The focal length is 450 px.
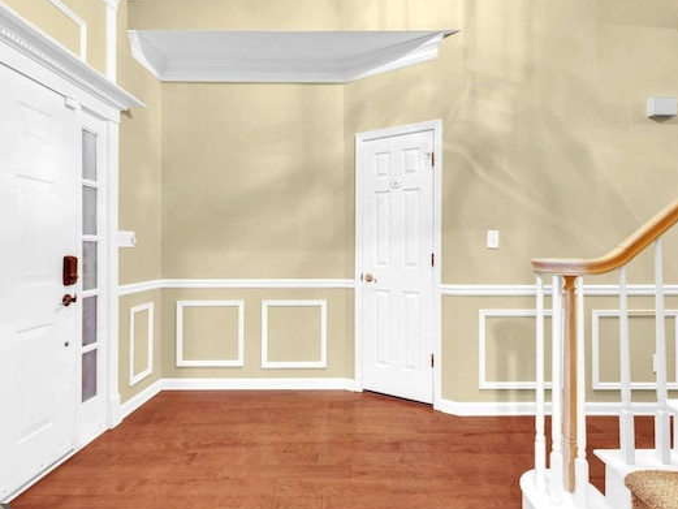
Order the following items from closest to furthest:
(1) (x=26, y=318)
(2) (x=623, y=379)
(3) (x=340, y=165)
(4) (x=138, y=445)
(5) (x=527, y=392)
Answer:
(2) (x=623, y=379) < (1) (x=26, y=318) < (4) (x=138, y=445) < (5) (x=527, y=392) < (3) (x=340, y=165)

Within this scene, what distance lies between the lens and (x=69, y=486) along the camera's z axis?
225cm

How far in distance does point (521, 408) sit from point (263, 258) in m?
2.30

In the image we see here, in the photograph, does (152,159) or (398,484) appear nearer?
(398,484)

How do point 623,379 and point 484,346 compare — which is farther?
point 484,346

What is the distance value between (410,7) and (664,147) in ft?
6.86

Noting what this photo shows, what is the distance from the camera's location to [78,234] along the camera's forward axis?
264cm

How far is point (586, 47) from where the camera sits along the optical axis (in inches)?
125

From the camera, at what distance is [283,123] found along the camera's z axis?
12.4ft

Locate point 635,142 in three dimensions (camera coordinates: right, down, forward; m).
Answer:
(2.14, -0.81, 3.19)

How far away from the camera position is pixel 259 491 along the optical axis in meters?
2.19

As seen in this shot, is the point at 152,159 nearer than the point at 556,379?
No

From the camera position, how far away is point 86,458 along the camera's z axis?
254 centimetres

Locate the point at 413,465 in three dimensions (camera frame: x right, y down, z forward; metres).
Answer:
(0.40, 1.15, 2.43)

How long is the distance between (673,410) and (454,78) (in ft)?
8.14

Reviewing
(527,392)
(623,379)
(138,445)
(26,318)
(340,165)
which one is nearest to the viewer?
(623,379)

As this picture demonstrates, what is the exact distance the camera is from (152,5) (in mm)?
3269

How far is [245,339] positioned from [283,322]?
346mm

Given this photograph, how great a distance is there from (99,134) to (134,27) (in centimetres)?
96

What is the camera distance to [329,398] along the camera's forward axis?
3498 millimetres

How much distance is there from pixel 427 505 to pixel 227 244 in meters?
2.52

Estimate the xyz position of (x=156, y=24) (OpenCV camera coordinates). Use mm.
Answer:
(-1330, -1684, 3269)

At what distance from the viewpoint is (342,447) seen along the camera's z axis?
265 centimetres
